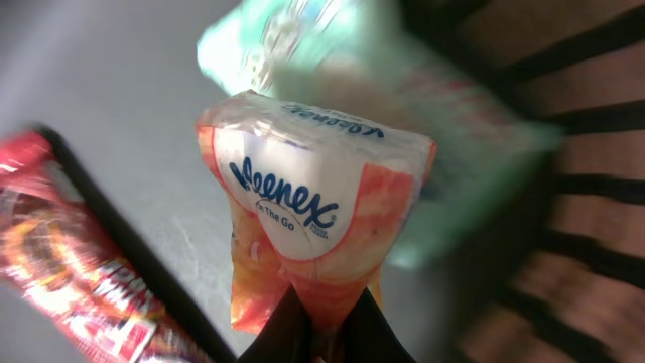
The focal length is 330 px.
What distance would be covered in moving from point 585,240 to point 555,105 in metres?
0.06

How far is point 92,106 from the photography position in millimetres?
135

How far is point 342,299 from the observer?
0.07m

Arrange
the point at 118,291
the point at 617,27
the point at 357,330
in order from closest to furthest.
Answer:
the point at 357,330
the point at 617,27
the point at 118,291

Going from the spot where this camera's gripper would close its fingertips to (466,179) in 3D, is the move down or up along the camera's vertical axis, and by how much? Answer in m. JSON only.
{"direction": "up", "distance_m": 0.035}

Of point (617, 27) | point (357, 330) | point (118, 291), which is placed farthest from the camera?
point (118, 291)

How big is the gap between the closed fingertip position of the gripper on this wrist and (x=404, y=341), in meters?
0.09

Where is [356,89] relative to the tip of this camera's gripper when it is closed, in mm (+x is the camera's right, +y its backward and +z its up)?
(14, -41, 72)

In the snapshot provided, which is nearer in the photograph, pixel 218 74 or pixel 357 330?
pixel 357 330

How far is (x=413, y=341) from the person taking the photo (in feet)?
0.53

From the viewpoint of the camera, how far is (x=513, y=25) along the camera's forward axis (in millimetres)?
119

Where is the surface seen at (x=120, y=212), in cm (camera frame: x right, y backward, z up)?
(-9.0, -14.3, -1.3)

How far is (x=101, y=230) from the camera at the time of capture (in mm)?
136

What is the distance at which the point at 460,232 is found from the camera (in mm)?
153

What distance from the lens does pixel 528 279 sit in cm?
14.4

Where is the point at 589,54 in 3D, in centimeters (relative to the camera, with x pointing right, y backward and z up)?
(8.8, -10.8, 4.2)

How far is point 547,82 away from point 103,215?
193mm

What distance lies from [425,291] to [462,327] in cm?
2.4

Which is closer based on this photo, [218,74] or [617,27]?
[617,27]

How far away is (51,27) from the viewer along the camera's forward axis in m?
0.13

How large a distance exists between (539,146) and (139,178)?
17.6 cm

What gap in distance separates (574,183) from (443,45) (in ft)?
0.27

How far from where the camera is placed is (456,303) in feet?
0.51

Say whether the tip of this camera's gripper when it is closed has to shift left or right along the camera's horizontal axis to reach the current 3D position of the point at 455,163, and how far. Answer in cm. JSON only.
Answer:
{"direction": "right", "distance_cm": 5.9}

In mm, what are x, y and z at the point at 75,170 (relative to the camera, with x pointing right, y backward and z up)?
(-107, -139, 5)

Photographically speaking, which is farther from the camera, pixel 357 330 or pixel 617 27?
pixel 617 27

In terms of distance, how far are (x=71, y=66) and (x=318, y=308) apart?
0.14 metres
